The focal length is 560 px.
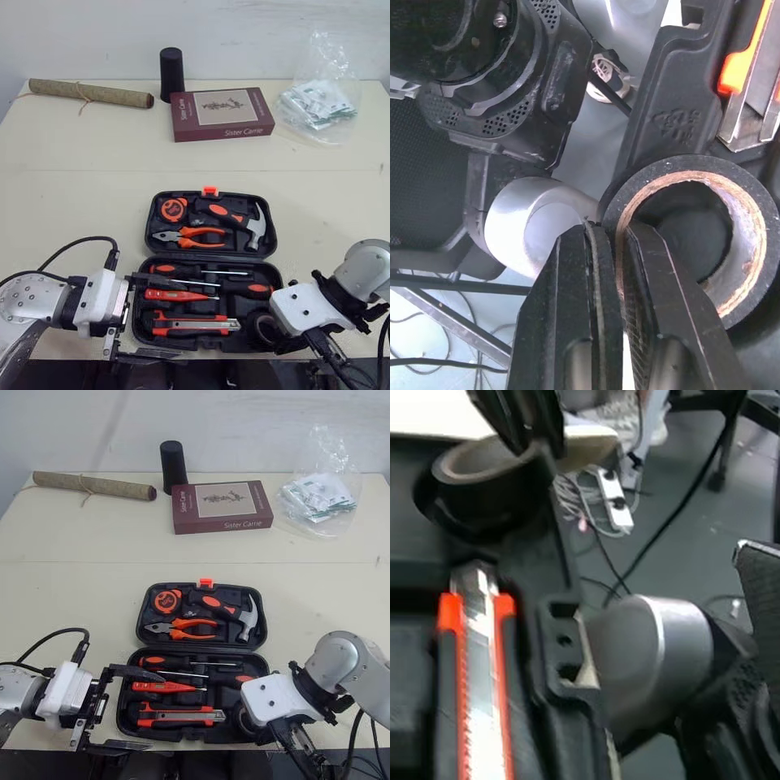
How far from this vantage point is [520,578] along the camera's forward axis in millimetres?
227

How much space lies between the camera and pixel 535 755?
17.2cm

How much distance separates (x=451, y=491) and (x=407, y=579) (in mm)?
41

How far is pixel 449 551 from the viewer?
0.231m

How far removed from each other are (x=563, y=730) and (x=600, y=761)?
15mm

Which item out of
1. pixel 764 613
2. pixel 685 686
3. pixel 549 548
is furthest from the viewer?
pixel 685 686

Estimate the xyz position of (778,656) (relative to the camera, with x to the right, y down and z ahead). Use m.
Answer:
(0.030, 0.011, 0.092)

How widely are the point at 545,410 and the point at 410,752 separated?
14.6 cm

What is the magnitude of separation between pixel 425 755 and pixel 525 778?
3.2 centimetres

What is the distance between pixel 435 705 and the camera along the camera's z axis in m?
0.176

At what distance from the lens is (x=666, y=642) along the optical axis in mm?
313

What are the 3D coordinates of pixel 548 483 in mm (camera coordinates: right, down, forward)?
(-17, -45, 248)

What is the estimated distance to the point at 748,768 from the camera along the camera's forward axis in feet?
1.014

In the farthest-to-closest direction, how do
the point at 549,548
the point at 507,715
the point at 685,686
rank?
1. the point at 685,686
2. the point at 549,548
3. the point at 507,715

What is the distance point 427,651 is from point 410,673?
13 millimetres

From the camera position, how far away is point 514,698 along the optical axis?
0.605 feet

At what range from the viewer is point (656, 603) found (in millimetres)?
329

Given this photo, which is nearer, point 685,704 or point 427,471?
point 427,471

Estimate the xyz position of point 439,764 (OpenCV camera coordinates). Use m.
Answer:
(-0.043, 0.053, 0.159)

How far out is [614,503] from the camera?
1348 mm

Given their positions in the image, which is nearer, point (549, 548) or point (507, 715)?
point (507, 715)

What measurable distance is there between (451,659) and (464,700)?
1.7cm
